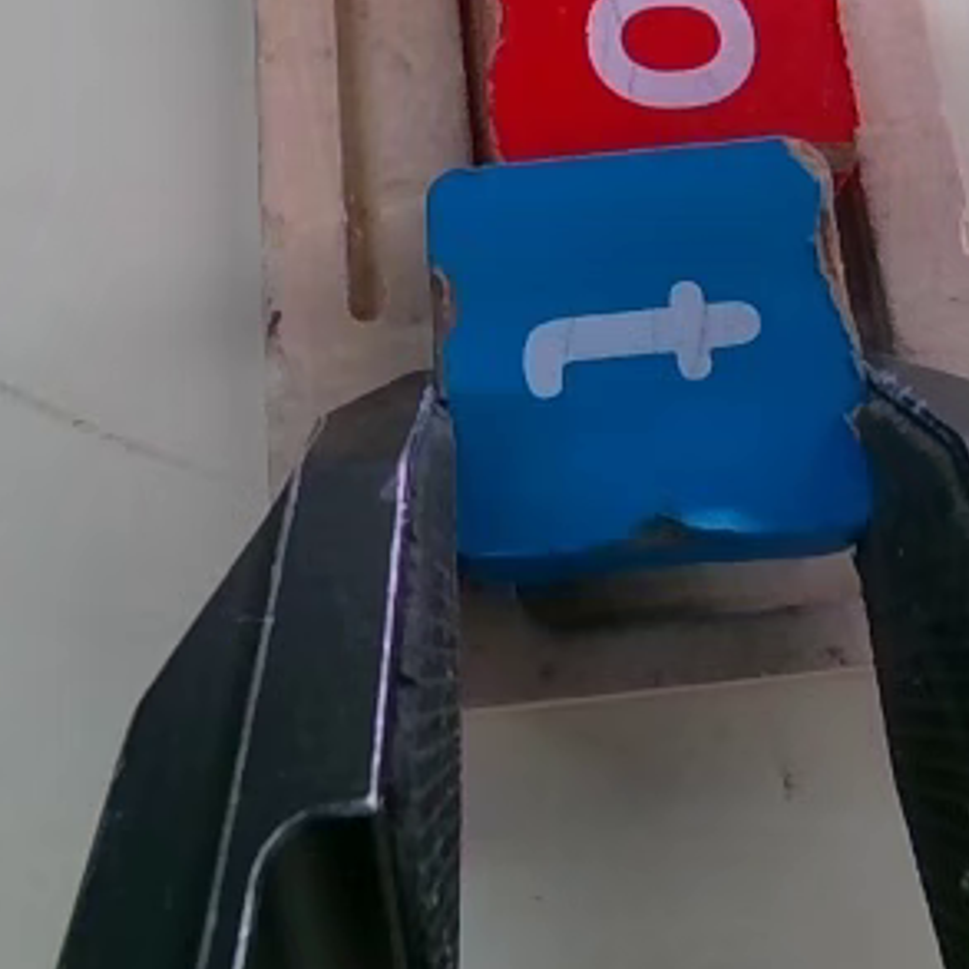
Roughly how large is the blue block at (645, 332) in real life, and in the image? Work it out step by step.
True span ≈ 3.2 cm
Opposite edges: (628, 155), (669, 564)
Span in the image = √((669 - 628)² + (564 - 155)²) = 411 px
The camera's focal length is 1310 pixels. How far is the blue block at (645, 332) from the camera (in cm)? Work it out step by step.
Distance = focal length × true span / span in the image = 1310 × 3.2 / 411 = 10.2 cm
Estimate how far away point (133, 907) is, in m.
0.056
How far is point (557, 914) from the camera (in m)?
0.097
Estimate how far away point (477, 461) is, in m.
0.093
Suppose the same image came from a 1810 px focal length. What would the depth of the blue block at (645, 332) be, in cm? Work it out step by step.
Distance = focal length × true span / span in the image = 1810 × 3.2 / 411 = 14.1 cm
